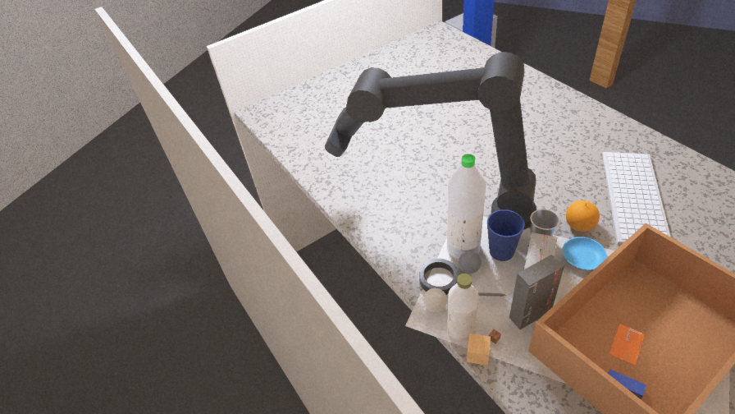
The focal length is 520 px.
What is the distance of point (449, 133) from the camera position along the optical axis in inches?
67.62

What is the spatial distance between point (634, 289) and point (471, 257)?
39.0 centimetres

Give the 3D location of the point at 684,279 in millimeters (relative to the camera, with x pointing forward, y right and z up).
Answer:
(1206, 738, -169)

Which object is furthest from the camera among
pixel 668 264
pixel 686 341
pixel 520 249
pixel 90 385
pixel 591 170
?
pixel 90 385

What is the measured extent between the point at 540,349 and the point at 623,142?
82.1 centimetres

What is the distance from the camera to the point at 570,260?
130.7 centimetres

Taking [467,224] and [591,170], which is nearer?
[467,224]

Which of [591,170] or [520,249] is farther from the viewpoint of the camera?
[591,170]

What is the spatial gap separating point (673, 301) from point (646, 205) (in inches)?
11.63

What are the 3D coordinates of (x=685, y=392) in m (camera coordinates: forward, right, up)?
(1.060, 0.650, -0.378)

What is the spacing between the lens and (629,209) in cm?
139.2

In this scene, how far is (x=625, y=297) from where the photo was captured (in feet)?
4.016

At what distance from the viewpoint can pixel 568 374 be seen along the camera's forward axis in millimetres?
1073

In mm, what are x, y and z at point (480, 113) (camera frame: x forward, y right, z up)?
(1775, 387, 319)

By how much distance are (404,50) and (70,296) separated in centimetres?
197.0

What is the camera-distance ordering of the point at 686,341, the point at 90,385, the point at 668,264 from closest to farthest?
the point at 686,341
the point at 668,264
the point at 90,385

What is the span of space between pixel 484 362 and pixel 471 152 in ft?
2.374

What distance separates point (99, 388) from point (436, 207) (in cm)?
166.5

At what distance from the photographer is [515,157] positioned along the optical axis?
1253 mm

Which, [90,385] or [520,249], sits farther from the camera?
[90,385]

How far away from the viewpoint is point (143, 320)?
2.382m

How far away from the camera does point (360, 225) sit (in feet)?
4.824

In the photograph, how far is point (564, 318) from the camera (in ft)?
3.829
